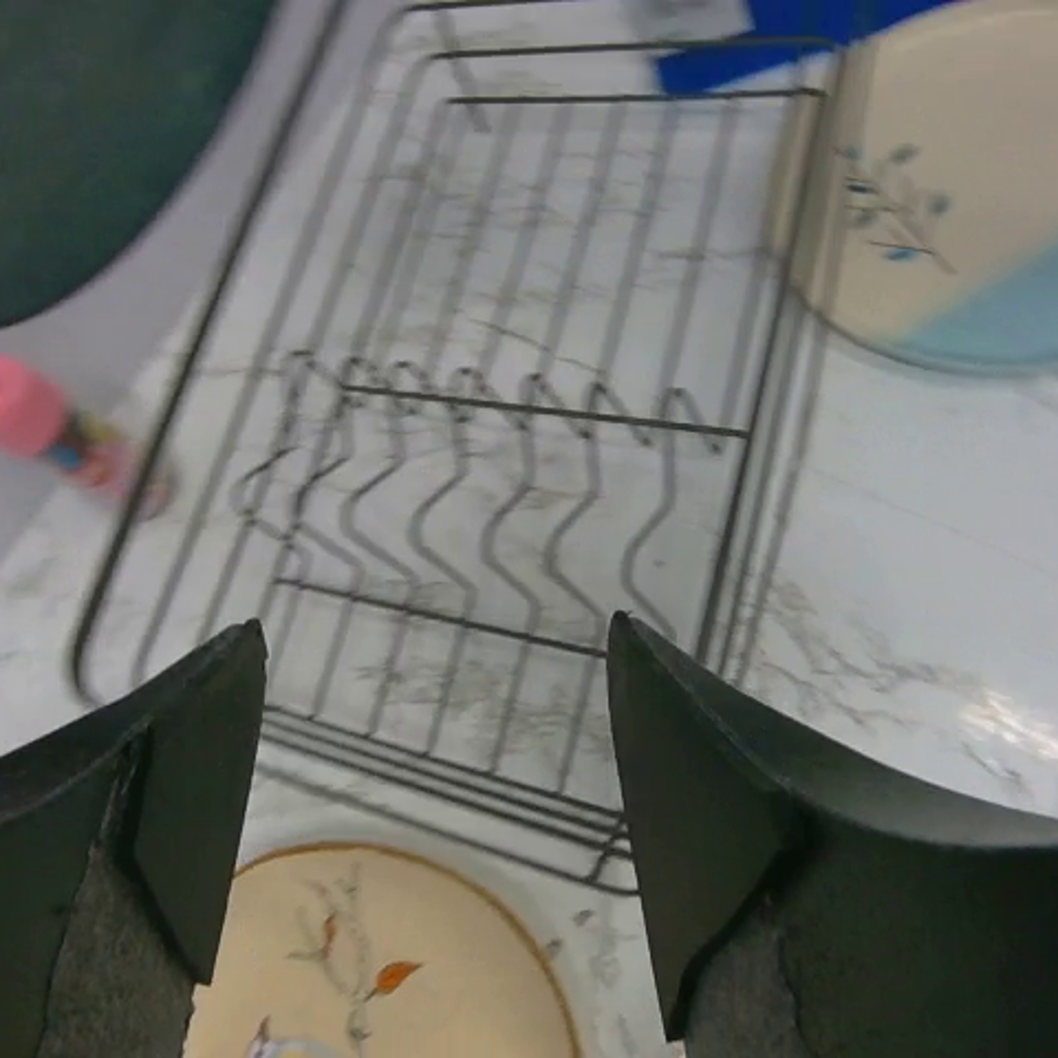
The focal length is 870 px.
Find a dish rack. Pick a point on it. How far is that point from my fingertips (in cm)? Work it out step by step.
Where the fingertips would meet: at (432, 640), depth ≈ 14.9 cm
Dish rack: at (470, 417), depth ≈ 45.5 cm
Forward = object depth - fingertip depth = 45.5 - 14.9 = 30.6 cm
Right of the fingertips ≈ 1.6 cm
Down from the fingertips ≈ -7.9 cm
Total distance = sqrt(forward^2 + right^2 + down^2) = sqrt(30.6^2 + 1.6^2 + (-7.9)^2) = 31.6 cm
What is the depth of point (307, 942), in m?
0.38
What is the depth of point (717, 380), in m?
0.42
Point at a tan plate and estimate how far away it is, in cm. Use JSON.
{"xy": [358, 948], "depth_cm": 37.1}
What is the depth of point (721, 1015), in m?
0.09
